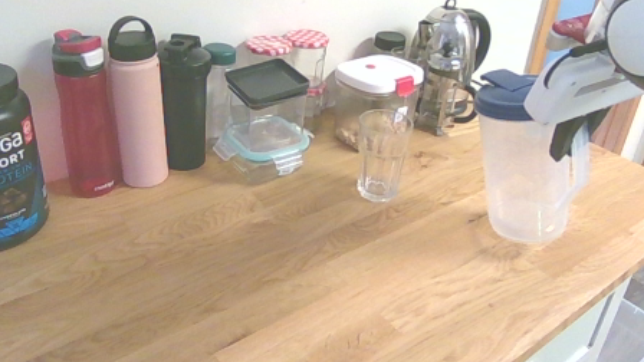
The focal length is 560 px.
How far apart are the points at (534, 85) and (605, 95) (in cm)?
8.8
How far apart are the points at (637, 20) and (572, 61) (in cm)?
13.2
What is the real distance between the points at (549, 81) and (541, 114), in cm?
3.8
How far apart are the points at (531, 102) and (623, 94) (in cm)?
11.6
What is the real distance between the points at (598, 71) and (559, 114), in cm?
5.8
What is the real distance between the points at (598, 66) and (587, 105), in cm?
5.6
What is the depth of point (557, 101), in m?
0.580
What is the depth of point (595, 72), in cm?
57.3
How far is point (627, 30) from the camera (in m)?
0.448
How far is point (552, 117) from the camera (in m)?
0.598
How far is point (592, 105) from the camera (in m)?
0.617
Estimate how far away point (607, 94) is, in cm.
61.3
